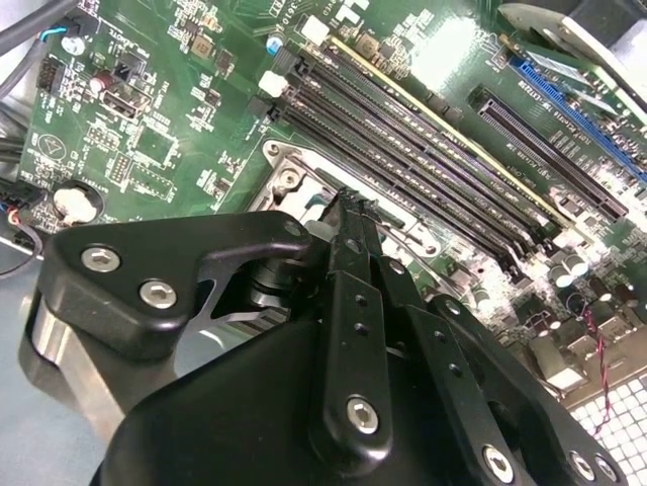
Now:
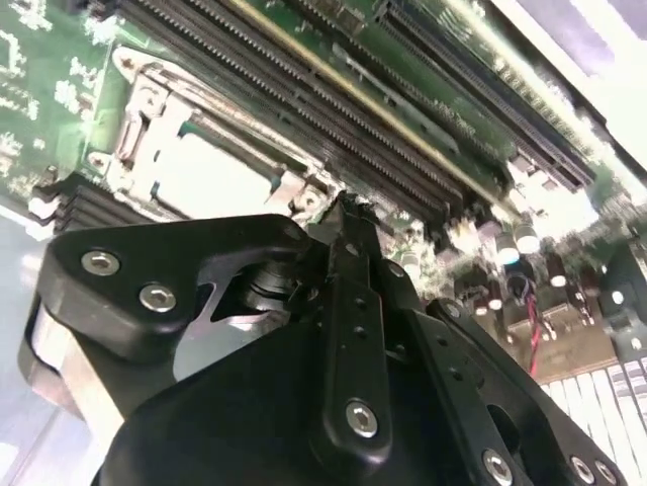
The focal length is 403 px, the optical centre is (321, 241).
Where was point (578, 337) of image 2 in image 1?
[626, 345]
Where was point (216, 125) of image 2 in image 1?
hidden
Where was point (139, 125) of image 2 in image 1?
[270, 200]
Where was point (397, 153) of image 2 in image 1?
[479, 205]
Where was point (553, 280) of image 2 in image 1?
[602, 299]
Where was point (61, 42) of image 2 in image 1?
[217, 139]
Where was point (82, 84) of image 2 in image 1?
[226, 170]
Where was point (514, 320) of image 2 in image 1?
[573, 338]
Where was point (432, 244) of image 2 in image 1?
[509, 276]
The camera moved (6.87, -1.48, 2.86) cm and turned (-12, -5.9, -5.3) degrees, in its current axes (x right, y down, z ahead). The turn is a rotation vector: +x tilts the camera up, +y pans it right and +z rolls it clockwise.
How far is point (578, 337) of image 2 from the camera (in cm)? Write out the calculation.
Match in image 1: (626, 345)
Lens distortion: small
With the camera's turn undone = (626, 345) rotated by (12, 5.9, 5.3) degrees = (675, 294)
Disparity in x = 675 - 578 = 97 px
Pixels from centre = 675 - 321 = 354 px
Depth = (focal length * move right - pixels from centre * move ahead) / disparity = (403 * 6.87 - 354 * 2.86) / 97 = (2768.61 - 1012.44) / 97 = 1756.17 / 97 = 18.1 cm
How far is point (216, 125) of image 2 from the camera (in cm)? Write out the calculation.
Match in image 1: hidden, so can't triangulate
Depth ≈ 14.6 cm
